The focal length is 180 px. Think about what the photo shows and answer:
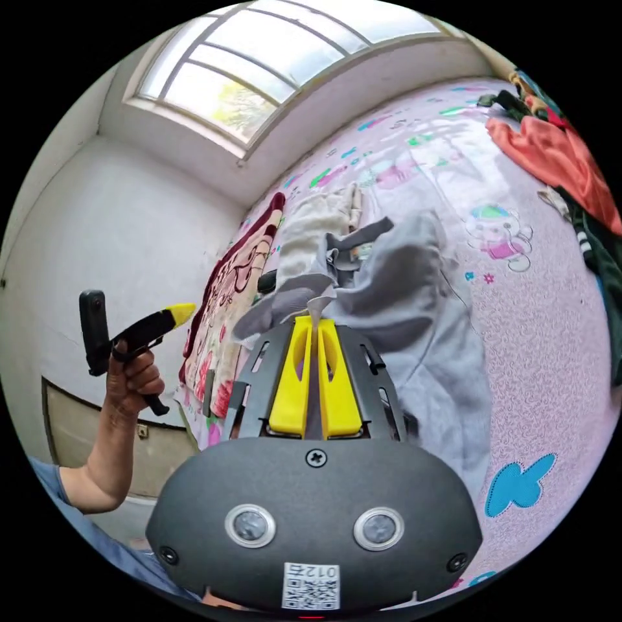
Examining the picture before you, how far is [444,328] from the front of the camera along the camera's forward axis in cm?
18.9

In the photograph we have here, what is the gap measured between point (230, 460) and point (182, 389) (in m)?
1.78

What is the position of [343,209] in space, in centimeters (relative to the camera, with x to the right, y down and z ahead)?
(8.1, -28.4, 43.5)

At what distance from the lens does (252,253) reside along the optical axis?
0.92 m

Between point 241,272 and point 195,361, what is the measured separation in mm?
672

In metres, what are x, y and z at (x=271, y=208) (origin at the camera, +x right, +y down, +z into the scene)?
(-0.262, -0.673, 1.015)

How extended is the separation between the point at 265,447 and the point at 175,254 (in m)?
2.11

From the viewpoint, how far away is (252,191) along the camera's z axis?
189.9cm

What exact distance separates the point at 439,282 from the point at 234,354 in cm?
65.5

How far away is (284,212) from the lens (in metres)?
0.97

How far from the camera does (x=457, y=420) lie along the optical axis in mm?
146

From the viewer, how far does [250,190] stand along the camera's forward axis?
1887mm

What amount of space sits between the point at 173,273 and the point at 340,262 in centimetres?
183.3

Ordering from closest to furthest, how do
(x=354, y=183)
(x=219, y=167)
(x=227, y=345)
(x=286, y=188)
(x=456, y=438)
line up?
(x=456, y=438) → (x=354, y=183) → (x=227, y=345) → (x=286, y=188) → (x=219, y=167)

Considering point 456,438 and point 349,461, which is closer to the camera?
point 349,461

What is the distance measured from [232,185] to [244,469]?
2.61 meters

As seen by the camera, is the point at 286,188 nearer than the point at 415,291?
No

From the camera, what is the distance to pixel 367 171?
20.67 inches

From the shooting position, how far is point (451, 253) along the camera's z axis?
0.24 metres

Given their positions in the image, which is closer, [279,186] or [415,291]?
[415,291]

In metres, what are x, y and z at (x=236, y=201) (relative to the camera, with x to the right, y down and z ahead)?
(-1.020, -1.539, 2.035)

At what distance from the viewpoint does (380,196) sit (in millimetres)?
423

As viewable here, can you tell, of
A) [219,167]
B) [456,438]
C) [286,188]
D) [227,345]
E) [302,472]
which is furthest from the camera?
[219,167]
